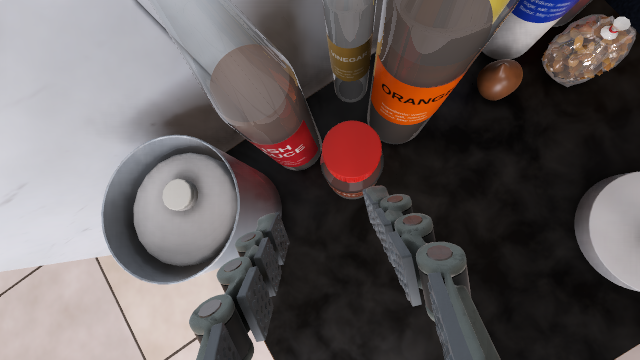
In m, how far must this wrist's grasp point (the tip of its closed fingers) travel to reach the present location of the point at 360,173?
0.072

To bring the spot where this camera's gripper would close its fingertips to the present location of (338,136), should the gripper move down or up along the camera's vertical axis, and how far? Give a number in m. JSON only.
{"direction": "up", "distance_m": 0.062}

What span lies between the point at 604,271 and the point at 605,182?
3.84 inches

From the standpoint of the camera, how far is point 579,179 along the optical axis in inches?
12.39

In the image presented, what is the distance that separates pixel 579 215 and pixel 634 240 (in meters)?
0.049

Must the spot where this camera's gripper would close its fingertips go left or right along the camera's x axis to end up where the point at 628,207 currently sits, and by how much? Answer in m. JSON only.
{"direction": "right", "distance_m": 0.328}

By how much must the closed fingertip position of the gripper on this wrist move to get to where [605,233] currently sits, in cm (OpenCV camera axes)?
(30.2, 2.9, 13.9)

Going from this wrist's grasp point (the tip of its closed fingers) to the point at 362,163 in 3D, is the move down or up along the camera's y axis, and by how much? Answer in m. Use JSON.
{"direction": "up", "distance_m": 0.041}

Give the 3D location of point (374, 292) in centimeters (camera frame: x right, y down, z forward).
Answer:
(6.6, 13.7, 32.4)

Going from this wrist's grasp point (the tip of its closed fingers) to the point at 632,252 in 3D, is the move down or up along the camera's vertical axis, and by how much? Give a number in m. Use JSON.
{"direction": "down", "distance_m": 0.048}

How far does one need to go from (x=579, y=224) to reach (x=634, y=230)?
0.044 metres

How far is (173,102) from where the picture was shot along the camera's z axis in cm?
27.4

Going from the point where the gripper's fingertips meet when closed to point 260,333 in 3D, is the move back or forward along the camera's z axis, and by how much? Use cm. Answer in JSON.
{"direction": "back", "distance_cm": 4.7}

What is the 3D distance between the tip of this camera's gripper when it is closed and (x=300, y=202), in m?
0.206

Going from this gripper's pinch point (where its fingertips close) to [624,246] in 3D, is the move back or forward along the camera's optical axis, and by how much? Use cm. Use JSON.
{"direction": "forward", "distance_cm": 13.5}

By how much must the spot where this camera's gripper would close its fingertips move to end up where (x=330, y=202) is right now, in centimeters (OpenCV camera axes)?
(1.0, 0.1, 19.9)

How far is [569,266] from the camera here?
303 mm

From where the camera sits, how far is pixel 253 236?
5.37 inches

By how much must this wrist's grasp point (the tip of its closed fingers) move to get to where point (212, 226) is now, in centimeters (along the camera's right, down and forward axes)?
(-9.8, 1.3, 8.9)

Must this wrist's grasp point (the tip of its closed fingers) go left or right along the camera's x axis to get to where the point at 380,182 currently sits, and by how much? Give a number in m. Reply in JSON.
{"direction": "right", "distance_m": 0.074}
